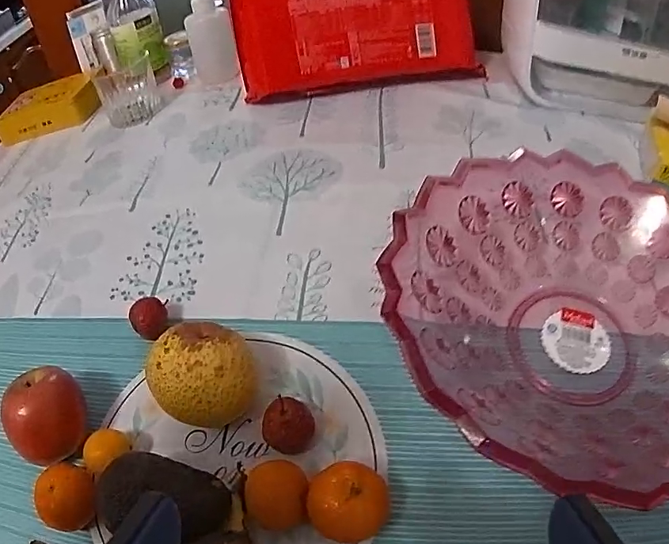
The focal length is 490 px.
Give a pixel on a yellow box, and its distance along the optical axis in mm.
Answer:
(47, 111), 611 mm

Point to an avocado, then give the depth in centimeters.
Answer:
(140,478), 23.0 centimeters

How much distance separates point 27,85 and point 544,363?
6.295ft

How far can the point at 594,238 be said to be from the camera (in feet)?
1.125

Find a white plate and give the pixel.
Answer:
(340, 418)

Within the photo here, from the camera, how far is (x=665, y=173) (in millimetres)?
387

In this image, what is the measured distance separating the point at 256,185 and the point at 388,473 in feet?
0.980

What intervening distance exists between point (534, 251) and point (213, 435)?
26.8 cm

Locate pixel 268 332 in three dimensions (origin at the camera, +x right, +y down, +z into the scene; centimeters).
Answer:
(-4.7, 4.3, 34.2)

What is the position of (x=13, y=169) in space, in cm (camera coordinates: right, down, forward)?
(-46.3, -17.0, 58.2)

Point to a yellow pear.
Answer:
(199, 374)

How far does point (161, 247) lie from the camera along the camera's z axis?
0.416m

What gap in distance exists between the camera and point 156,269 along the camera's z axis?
0.398 meters

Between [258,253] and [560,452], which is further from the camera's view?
[258,253]

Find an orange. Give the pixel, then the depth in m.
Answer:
[64,495], 0.239 m

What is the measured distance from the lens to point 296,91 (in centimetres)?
55.8

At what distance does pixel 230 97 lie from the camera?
0.598 metres

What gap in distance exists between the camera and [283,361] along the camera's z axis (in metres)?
0.325

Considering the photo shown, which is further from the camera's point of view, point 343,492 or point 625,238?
point 625,238

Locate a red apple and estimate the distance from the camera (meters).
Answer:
(43,414), 0.263 meters

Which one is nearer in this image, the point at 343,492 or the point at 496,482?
the point at 343,492

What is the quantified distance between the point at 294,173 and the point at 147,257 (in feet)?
0.523

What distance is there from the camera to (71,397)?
281 millimetres
